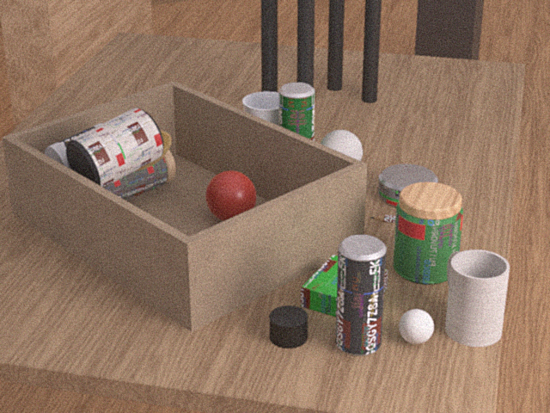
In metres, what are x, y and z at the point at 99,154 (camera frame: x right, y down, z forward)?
(-0.223, -0.066, 1.361)

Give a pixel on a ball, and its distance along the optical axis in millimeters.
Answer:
(416, 326), 1222 millimeters

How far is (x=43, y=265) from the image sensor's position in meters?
1.401

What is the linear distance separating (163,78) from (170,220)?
0.549m

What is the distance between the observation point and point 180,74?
200.2cm

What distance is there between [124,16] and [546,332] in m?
1.724

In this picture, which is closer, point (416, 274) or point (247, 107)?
point (416, 274)

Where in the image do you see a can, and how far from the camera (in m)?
[360,294], 1.180 m

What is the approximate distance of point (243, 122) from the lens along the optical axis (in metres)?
1.535

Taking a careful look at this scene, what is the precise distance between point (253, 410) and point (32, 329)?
29.6 centimetres

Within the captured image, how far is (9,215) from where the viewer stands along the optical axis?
152.1cm

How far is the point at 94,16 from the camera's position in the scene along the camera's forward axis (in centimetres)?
312.8

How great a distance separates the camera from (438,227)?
4.304 ft

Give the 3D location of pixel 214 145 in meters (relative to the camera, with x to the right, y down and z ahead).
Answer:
(-0.091, -0.091, 1.606)

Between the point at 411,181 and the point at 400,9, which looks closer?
the point at 411,181

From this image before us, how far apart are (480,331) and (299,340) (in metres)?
0.208

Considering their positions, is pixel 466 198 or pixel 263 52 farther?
pixel 263 52

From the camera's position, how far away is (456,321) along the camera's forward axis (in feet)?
4.060

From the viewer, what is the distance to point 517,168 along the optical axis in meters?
3.027
